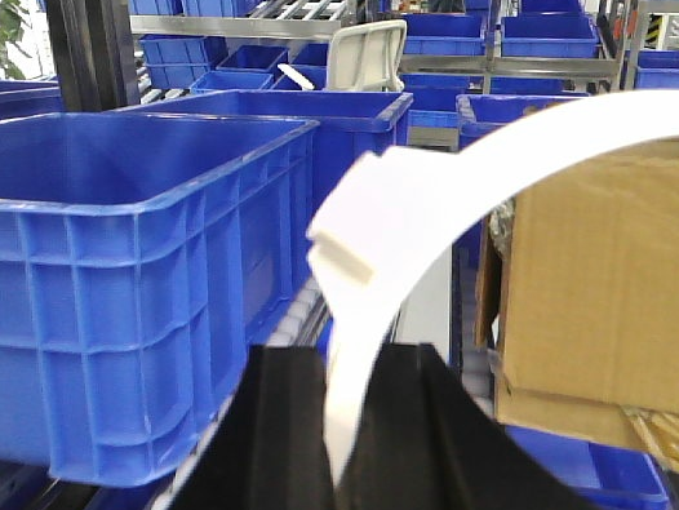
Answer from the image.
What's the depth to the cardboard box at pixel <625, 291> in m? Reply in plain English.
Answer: Somewhere near 0.390 m.
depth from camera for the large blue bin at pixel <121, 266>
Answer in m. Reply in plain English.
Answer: About 0.329 m.
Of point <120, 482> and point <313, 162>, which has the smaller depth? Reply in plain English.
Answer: Should be point <120, 482>.
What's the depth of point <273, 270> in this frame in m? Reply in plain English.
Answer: Approximately 0.580 m.
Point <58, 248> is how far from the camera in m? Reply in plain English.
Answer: About 0.329 m.
